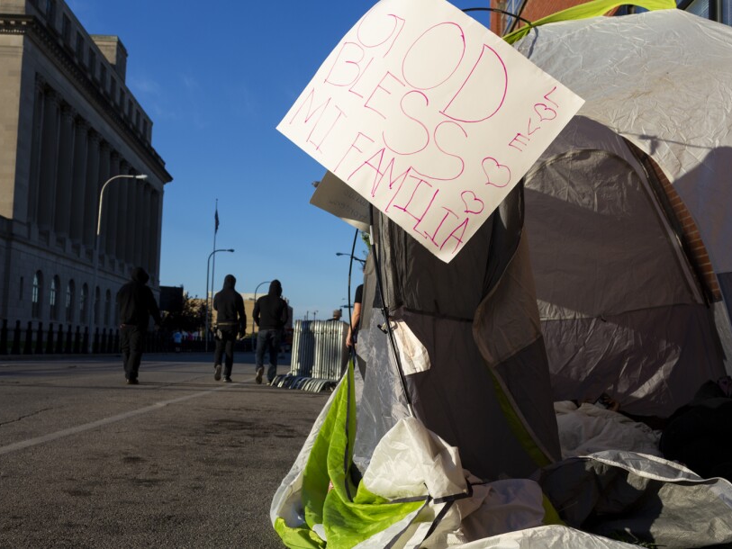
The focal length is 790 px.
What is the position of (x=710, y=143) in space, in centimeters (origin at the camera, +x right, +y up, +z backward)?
(166, 63, -379)

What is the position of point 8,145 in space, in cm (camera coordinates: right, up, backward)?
(-2096, 758, -4655)

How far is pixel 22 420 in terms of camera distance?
23.1ft

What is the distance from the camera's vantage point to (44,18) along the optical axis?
4895 cm

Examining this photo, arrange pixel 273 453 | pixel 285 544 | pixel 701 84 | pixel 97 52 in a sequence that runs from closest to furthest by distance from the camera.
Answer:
pixel 285 544
pixel 701 84
pixel 273 453
pixel 97 52

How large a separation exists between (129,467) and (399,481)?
8.06ft

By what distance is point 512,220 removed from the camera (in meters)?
3.74

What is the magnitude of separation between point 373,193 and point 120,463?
2903 mm

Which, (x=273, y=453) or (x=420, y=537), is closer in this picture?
(x=420, y=537)

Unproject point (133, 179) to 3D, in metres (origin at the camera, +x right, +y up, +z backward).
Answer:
(-22.39, 9.16, -76.43)

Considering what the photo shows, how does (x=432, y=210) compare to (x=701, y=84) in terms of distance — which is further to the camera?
(x=701, y=84)

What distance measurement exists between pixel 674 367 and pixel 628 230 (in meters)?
1.22

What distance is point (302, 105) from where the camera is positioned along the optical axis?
11.5ft

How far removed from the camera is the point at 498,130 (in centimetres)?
311

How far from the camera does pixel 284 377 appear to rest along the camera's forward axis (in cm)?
1394

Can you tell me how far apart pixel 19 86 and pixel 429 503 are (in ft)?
163

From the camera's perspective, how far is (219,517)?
3752 mm

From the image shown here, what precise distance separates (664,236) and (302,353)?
9414 millimetres

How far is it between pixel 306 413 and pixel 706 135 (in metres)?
5.91

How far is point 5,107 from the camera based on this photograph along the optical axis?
46.5m

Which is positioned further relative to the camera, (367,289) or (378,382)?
(367,289)

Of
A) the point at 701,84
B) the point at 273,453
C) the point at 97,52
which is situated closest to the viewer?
the point at 701,84

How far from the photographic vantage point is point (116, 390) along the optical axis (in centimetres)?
1100
